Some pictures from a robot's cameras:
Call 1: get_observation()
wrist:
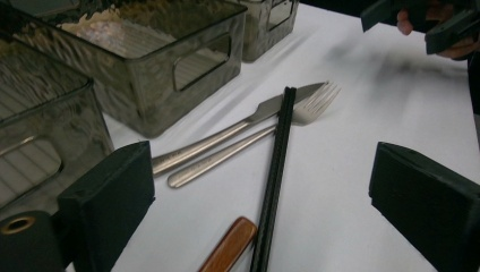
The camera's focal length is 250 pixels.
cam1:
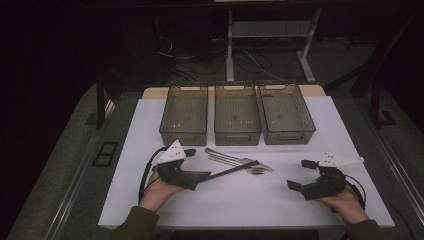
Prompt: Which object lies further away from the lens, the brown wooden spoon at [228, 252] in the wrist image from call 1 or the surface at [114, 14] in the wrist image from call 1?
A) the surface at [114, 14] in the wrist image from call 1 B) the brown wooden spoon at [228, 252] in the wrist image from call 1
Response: A

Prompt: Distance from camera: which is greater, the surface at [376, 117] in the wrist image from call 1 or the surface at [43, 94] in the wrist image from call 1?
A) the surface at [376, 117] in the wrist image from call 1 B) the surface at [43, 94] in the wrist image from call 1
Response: A

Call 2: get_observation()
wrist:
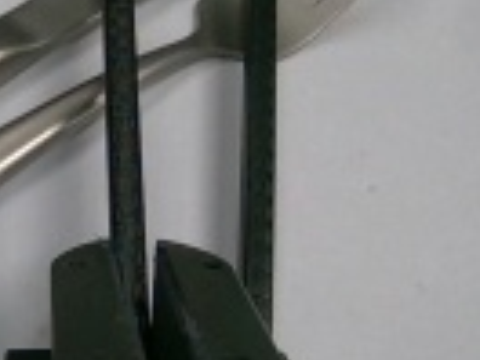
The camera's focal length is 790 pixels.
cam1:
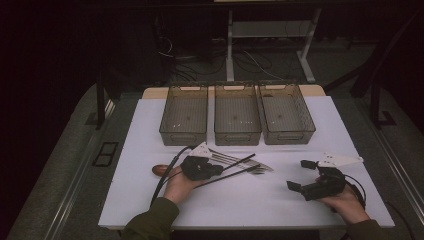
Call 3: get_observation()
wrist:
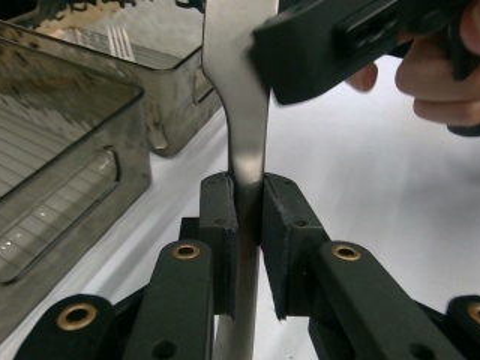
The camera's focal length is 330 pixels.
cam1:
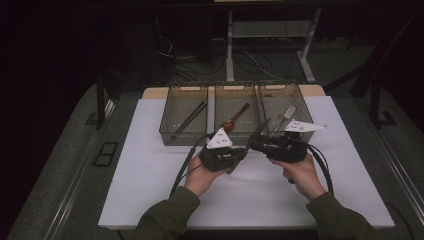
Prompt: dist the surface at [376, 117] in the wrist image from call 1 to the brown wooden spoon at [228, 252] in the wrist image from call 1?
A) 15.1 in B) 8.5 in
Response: B

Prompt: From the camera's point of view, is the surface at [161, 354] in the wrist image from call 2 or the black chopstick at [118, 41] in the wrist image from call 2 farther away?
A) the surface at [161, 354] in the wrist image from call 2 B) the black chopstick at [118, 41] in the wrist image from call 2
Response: B

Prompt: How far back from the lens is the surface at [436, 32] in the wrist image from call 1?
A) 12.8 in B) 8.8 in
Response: B

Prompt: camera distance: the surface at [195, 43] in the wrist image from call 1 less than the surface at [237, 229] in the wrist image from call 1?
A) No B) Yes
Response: A

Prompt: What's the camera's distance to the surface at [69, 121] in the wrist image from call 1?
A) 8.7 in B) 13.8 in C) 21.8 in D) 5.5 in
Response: D

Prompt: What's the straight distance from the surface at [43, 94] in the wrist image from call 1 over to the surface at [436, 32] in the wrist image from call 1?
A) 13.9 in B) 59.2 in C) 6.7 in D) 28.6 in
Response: A

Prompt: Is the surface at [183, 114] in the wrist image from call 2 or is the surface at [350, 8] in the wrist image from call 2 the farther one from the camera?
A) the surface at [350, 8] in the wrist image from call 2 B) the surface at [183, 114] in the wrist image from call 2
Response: A

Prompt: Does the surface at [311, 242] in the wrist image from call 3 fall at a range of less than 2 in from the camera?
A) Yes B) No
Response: B

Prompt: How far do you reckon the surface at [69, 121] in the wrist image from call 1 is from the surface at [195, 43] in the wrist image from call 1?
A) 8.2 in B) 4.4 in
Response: B

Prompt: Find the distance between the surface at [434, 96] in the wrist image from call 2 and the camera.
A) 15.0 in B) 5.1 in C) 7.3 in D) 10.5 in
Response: C

